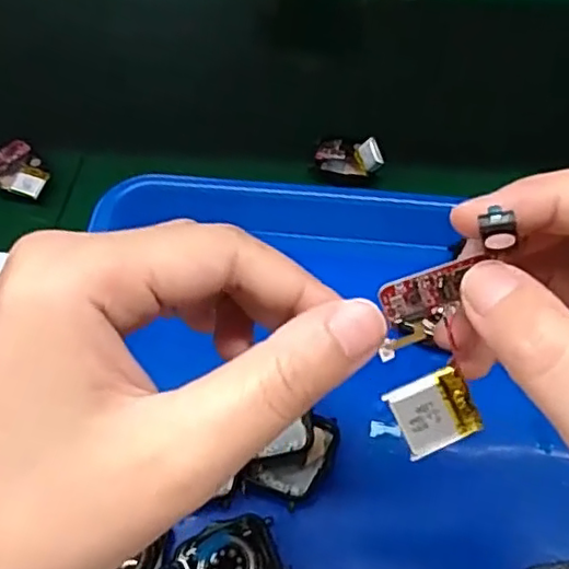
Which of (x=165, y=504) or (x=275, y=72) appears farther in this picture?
(x=275, y=72)

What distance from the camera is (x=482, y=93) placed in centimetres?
127.2

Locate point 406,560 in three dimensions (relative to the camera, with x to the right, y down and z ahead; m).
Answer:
(0.054, 0.122, 0.293)

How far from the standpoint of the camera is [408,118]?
1291 millimetres

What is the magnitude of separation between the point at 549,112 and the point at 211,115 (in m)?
0.67

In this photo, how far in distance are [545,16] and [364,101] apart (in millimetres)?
364

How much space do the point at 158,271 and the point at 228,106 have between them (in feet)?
3.81

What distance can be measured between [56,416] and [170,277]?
0.04 m

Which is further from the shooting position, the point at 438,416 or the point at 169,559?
the point at 169,559

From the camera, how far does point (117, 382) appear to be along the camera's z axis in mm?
141

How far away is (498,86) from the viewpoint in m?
1.27

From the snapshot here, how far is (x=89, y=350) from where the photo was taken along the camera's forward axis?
137mm

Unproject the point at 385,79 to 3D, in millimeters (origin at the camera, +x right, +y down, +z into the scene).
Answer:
(190, -385, 1234)

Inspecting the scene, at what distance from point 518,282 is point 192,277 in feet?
0.24

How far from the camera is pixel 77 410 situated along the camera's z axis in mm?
136

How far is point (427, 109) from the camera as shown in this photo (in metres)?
1.29

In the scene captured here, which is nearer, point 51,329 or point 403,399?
point 51,329

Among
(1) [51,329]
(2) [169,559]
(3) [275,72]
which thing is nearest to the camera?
(1) [51,329]

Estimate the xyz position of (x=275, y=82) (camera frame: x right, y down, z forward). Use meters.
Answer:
(-0.017, -0.379, 1.245)

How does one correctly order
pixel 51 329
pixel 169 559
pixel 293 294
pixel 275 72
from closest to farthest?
1. pixel 51 329
2. pixel 293 294
3. pixel 169 559
4. pixel 275 72

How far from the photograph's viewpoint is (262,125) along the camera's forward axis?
4.214ft

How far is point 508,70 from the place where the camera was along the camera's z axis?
49.27 inches
